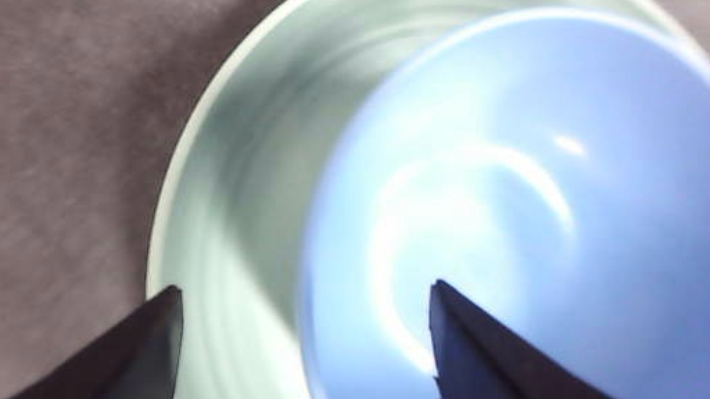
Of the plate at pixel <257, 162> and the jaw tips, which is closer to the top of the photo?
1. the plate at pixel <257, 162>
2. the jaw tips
1. the plate at pixel <257, 162>
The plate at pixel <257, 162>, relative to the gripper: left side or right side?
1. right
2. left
2. left
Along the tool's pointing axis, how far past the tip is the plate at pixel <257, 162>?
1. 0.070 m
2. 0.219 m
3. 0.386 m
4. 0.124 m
1. 0.070 m
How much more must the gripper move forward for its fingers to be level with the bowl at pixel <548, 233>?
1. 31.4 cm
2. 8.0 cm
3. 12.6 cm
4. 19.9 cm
2. 8.0 cm
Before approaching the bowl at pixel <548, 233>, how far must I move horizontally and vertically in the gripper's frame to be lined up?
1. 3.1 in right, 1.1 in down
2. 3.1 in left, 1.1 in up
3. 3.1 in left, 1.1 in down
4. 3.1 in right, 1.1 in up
1. 3.1 in right, 1.1 in down
